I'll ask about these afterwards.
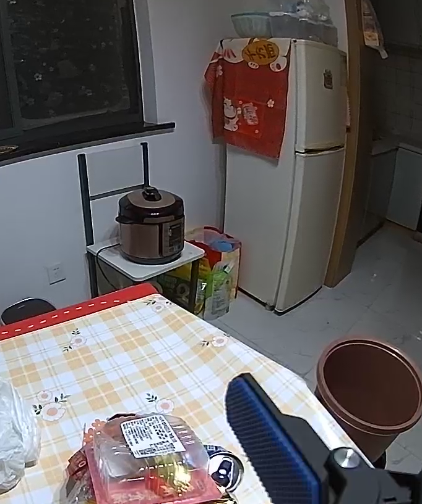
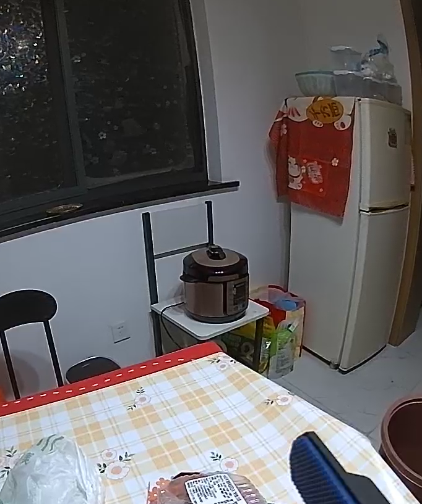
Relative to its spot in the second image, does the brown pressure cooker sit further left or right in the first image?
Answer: left
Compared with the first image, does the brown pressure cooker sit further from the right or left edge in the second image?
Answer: left
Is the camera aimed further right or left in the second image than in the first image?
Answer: left
